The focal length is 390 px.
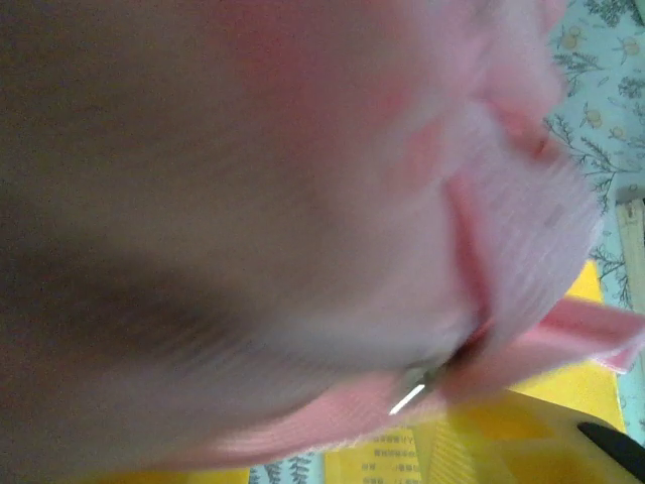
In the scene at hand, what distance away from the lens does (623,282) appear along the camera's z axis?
25.5 cm

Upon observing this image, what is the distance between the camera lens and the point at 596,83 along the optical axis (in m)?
0.283

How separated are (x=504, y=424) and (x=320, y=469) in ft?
0.601

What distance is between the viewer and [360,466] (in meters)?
0.217

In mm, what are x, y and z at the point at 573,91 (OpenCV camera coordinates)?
(179, -109, 281)

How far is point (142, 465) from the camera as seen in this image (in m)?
0.061

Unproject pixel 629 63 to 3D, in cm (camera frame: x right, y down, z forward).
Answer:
(22.4, -13.3, 28.8)

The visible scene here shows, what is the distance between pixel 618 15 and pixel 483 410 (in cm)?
35.8

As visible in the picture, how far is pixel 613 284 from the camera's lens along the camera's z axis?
25.4 centimetres

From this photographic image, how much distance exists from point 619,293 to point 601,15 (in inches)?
8.27

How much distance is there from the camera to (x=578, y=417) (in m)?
0.066

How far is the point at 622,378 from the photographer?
243mm

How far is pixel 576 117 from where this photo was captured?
10.80 inches

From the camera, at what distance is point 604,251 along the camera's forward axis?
258 mm

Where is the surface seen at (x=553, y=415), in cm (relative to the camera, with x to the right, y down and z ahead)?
(3.9, 3.0, 6.7)
